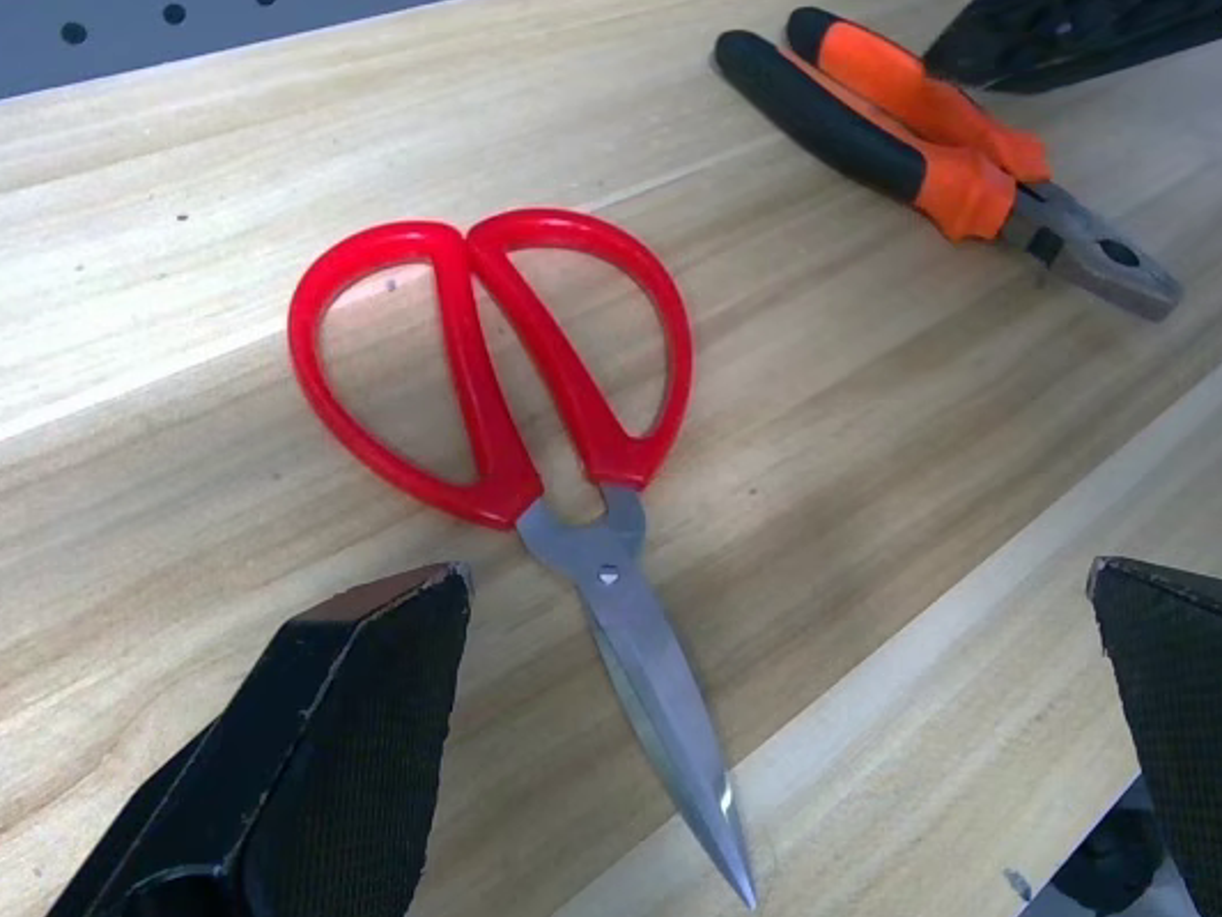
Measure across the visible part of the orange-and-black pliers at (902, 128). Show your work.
Physical span ≈ 15.2 cm
Endpoints: (747, 32), (1178, 301)
Span in the image = √((1178 − 747)² + (301 − 32)²) = 508 px
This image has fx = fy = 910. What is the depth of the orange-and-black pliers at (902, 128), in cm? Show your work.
Distance = focal length × physical span ÷ span in the image = 910 × 15.2 ÷ 508 = 27.2 cm
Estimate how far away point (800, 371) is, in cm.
23.7
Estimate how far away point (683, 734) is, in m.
0.173
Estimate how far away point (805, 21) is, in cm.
29.6
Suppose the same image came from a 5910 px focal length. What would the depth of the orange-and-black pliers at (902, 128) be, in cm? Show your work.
Distance = focal length × physical span ÷ span in the image = 5910 × 15.2 ÷ 508 = 176.8 cm
